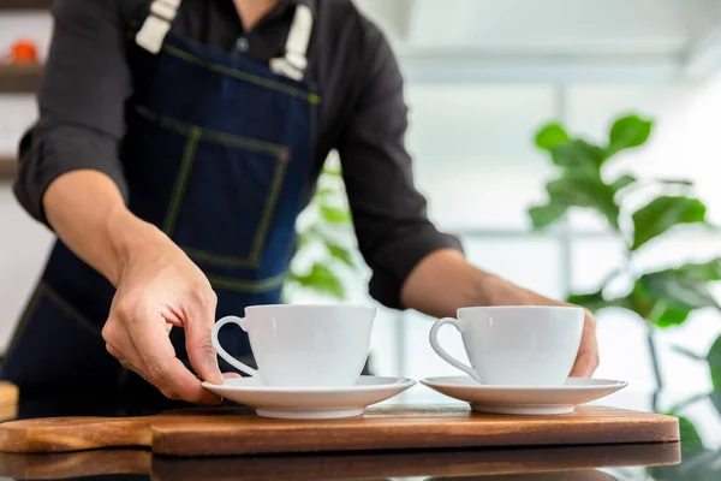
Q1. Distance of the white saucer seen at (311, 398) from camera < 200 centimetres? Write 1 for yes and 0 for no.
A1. 1

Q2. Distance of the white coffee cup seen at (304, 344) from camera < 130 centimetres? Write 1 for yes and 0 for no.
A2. 1

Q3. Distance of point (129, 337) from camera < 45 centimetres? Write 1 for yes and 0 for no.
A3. 0

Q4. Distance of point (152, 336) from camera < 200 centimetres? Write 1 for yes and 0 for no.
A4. 1

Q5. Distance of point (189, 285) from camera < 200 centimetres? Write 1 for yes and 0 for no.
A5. 1

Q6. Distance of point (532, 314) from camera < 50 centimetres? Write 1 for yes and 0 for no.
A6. 0

